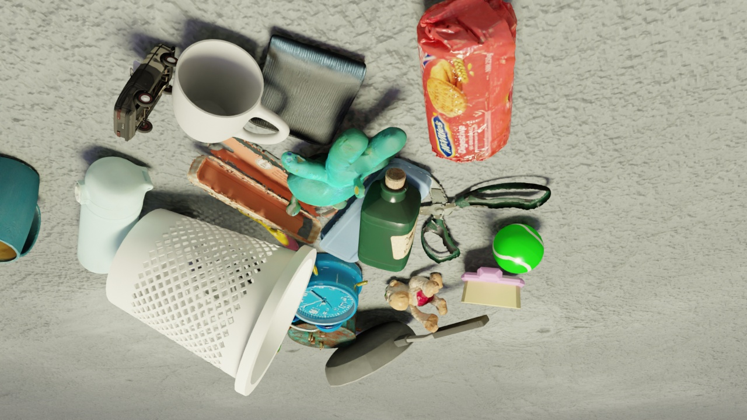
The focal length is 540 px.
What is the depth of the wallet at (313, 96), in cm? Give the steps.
Opposite edges: (261, 68), (354, 99)
Real size across the view ≈ 9.2 cm
Apparent size = √((354 - 261)² + (99 - 68)²) = 98 px
Distance = focal length · real size / apparent size = 540 · 9.2 / 98 = 50.7 cm
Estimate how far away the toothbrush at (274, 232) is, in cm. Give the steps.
Opposite edges: (239, 211), (300, 246)
Real size across the view ≈ 9.3 cm
Apparent size = √((300 - 239)² + (246 - 211)²) = 70 px
Distance = focal length · real size / apparent size = 540 · 9.3 / 70 = 71.7 cm
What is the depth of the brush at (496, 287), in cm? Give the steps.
Opposite edges: (461, 277), (524, 285)
Real size across the view ≈ 8.7 cm
Apparent size = √((524 - 461)² + (285 - 277)²) = 64 px
Distance = focal length · real size / apparent size = 540 · 8.7 / 64 = 73.4 cm
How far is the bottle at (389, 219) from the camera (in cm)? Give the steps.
Opposite edges: (399, 167), (377, 268)
Real size across the view ≈ 11.5 cm
Apparent size = √((399 - 377)² + (268 - 167)²) = 103 px
Distance = focal length · real size / apparent size = 540 · 11.5 / 103 = 60.3 cm
